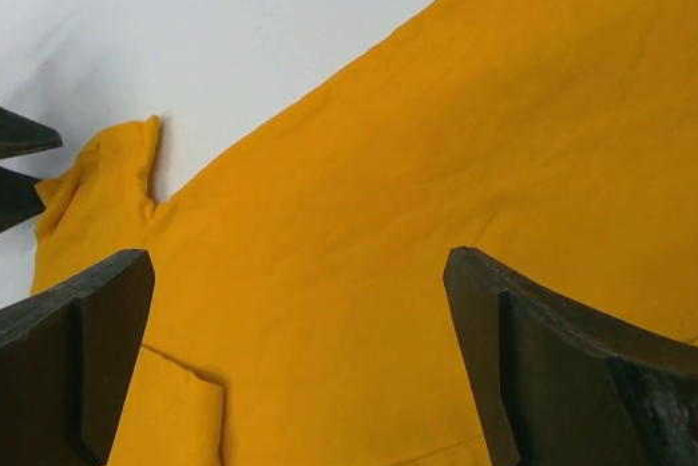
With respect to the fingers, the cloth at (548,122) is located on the right.
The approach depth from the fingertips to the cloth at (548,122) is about 11.0 cm.
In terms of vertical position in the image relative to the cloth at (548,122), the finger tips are further down.
